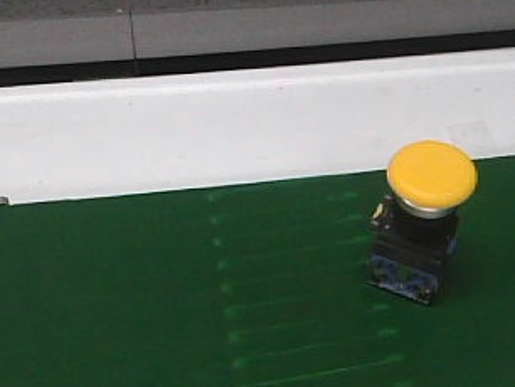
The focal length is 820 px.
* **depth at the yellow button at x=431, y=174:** 0.355 meters
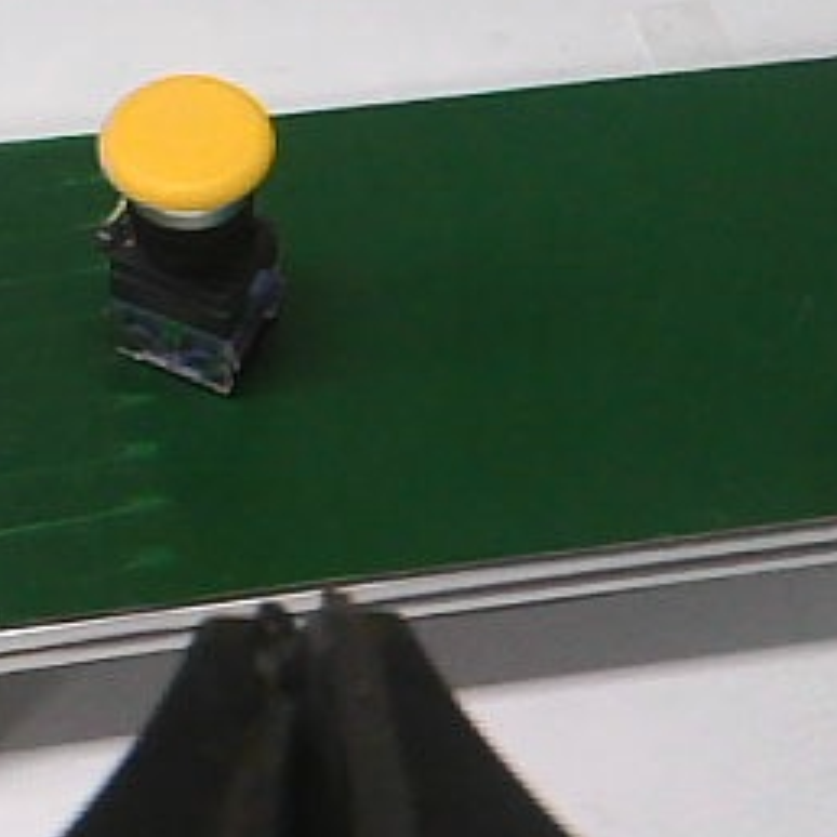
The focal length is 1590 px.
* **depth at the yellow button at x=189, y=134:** 0.340 meters
